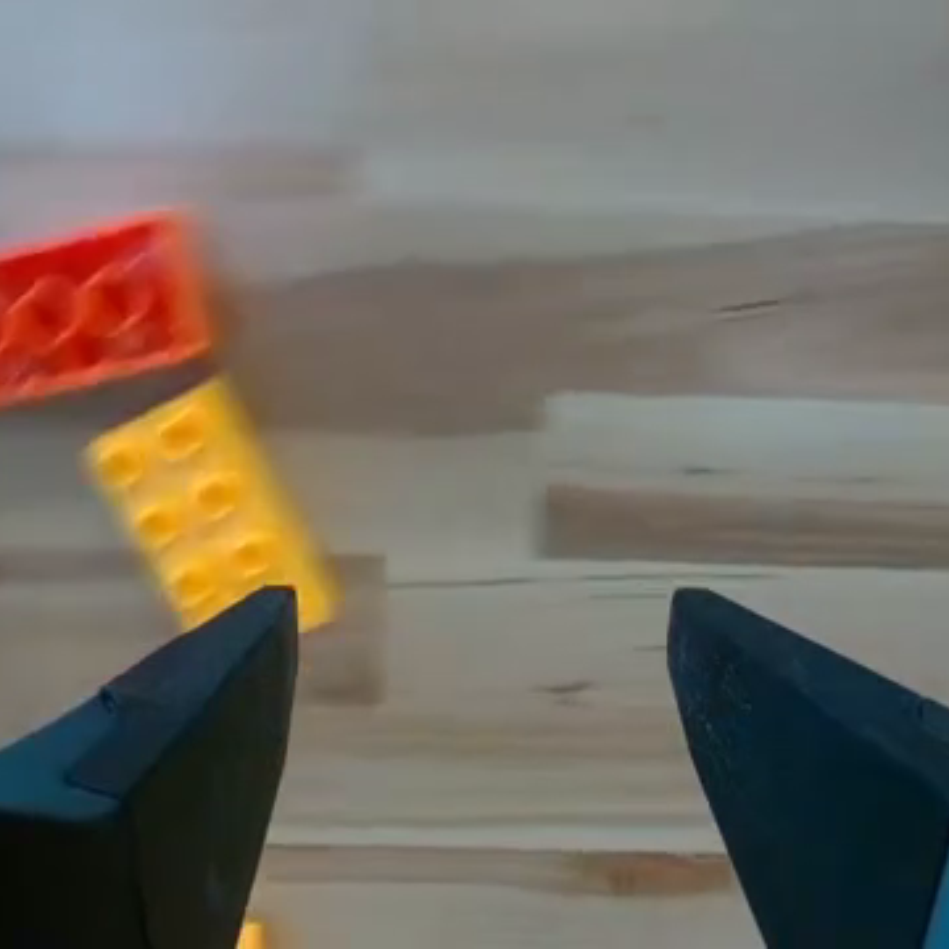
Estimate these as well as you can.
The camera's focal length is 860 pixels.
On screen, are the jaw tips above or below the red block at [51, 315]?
Below.
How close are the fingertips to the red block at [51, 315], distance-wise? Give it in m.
Around 0.135 m.
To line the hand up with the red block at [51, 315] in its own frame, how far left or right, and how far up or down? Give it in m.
0.093 m left; 0.026 m up.
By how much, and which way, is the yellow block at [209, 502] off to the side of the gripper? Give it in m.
0.060 m left.
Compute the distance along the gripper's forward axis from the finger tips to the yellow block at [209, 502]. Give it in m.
Around 0.090 m.
